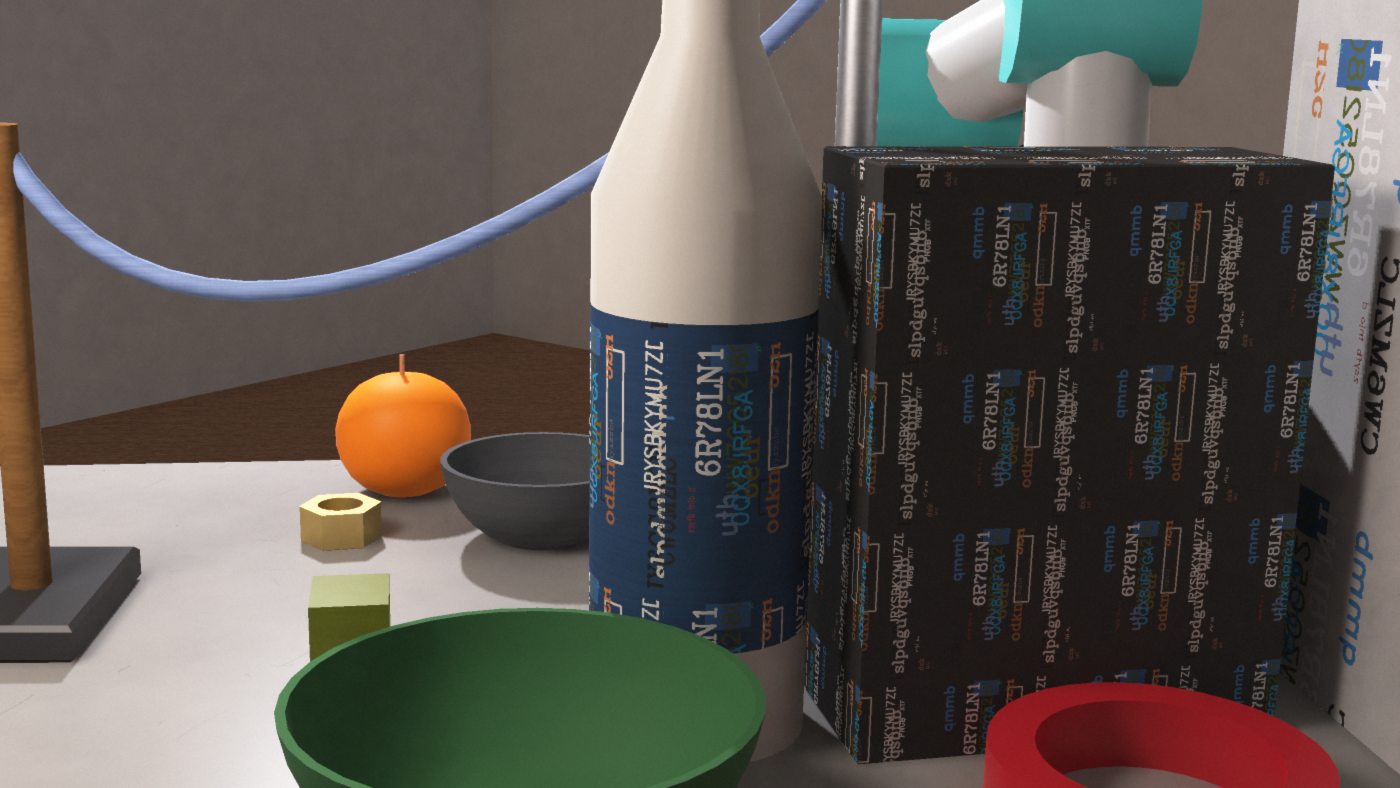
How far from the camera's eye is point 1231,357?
1.789 feet

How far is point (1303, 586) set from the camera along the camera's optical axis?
614mm

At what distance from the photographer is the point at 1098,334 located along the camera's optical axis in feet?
1.748

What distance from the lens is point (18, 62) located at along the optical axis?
12.373ft

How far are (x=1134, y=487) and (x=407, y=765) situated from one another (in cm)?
25.4

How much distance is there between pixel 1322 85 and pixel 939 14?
3.599m

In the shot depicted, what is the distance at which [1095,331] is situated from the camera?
53.2 centimetres

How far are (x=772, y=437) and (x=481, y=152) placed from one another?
461.3cm

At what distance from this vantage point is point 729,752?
17.47 inches

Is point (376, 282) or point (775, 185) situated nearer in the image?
point (775, 185)

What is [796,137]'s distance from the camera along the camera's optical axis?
52.9 centimetres

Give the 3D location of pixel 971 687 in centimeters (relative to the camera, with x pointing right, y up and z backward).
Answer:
(9.1, -9.9, -55.3)

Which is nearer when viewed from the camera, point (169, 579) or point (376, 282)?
point (376, 282)

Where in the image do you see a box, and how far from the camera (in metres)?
(1054, 428), 0.537 metres

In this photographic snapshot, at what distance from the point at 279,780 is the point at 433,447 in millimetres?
292

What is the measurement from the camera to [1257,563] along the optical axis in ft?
1.857

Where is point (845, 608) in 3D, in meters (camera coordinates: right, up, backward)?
(0.049, -0.073, -0.557)

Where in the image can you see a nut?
(340, 521)

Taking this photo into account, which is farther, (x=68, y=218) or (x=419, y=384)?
(x=419, y=384)
